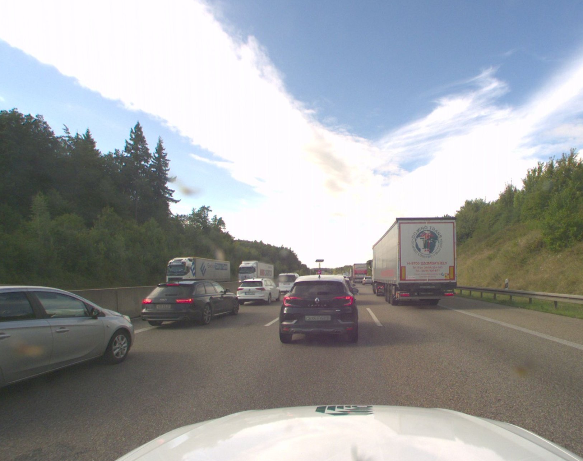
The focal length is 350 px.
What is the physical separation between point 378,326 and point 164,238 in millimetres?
66050

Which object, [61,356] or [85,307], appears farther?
[85,307]

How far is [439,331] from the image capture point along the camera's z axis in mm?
8524

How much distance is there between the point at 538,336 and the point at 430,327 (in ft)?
9.00

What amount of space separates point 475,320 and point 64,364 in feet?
34.8

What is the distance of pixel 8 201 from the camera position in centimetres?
6839

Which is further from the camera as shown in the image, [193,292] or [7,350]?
[193,292]

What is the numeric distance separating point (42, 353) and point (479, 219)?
2489 inches

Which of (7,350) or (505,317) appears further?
(505,317)

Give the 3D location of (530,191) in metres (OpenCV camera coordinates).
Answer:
(32.57, -5.35, 44.13)

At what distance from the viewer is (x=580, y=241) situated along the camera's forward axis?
71.2 ft

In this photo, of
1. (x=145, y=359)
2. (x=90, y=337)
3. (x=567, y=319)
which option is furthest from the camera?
(x=567, y=319)

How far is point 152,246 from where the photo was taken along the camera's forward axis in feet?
199

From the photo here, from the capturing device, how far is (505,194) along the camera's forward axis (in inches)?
2030

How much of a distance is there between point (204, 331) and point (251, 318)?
289 cm

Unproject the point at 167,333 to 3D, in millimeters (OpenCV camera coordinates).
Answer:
(-3348, 2840, 9943)

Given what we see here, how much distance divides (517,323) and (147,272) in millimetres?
53660

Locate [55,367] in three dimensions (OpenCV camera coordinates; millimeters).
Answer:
(-3275, 1934, 5239)

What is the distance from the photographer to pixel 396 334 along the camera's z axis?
328 inches

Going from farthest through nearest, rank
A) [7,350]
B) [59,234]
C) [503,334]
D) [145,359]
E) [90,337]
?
[59,234], [503,334], [145,359], [90,337], [7,350]

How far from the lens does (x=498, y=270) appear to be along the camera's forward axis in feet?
93.7

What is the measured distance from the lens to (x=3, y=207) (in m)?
64.1

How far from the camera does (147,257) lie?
56.2 m
